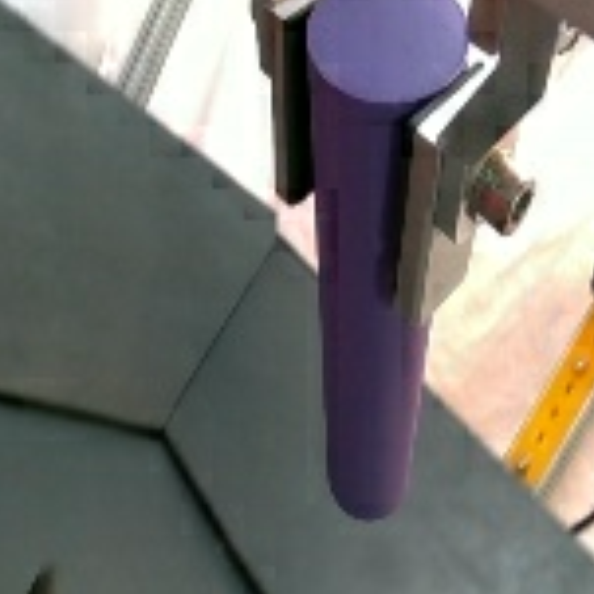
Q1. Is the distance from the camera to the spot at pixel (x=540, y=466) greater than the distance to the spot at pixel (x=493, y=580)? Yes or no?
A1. Yes.

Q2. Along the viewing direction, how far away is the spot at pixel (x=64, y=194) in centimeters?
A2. 46.5

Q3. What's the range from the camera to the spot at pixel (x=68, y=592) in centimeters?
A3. 32.1

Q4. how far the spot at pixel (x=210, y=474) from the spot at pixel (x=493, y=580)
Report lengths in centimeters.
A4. 22.1

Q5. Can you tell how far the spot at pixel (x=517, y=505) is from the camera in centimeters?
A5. 45.4

